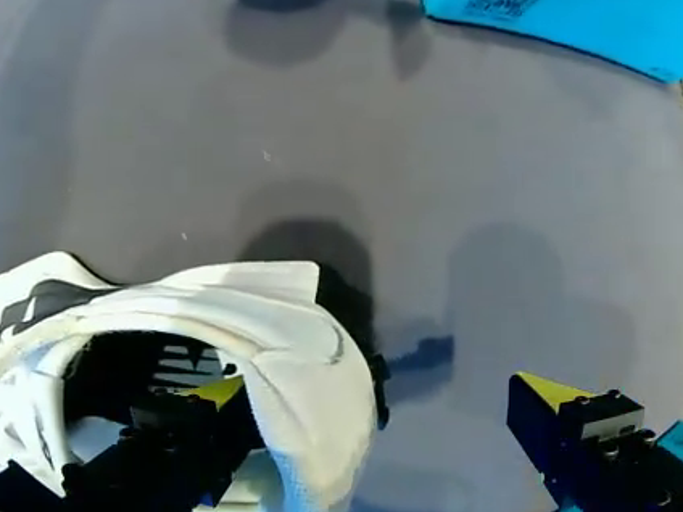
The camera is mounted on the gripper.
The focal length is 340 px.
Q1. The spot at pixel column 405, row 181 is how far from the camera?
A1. around 177 mm

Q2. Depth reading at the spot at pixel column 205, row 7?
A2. around 162 mm

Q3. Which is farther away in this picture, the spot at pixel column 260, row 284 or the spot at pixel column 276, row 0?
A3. the spot at pixel column 276, row 0

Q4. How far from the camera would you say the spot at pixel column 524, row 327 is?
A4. around 186 mm

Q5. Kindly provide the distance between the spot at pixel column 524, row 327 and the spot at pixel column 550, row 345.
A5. around 28 mm

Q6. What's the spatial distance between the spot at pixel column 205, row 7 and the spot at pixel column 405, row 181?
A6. around 174 mm

